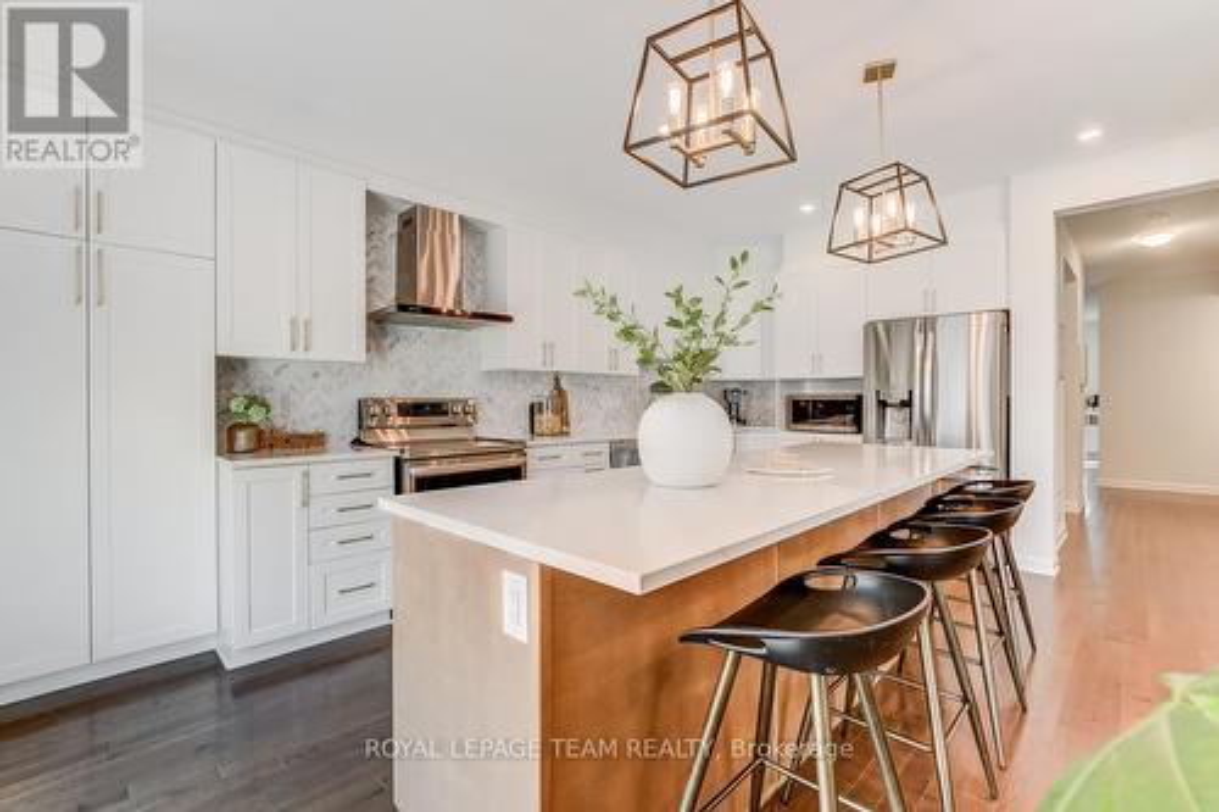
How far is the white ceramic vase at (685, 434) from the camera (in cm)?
179.1
